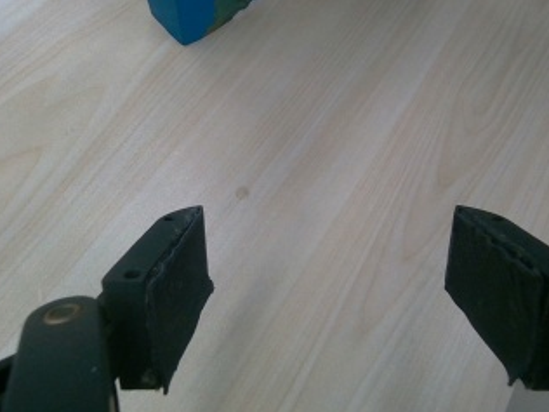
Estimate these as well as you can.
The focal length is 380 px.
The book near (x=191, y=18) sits 187 mm from the camera.
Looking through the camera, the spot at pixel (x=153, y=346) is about 73 mm away.
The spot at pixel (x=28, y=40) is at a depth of 191 mm.
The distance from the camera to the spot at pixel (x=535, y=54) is 227 mm.
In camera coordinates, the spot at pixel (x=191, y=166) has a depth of 180 mm.
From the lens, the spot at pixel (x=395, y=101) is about 205 mm away.
